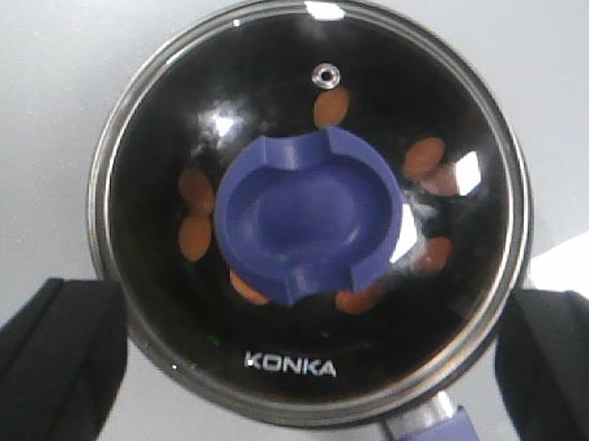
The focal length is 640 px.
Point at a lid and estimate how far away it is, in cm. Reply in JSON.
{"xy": [310, 200], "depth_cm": 20.7}
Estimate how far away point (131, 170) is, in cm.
26.2
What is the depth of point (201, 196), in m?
0.334
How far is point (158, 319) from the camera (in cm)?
26.5
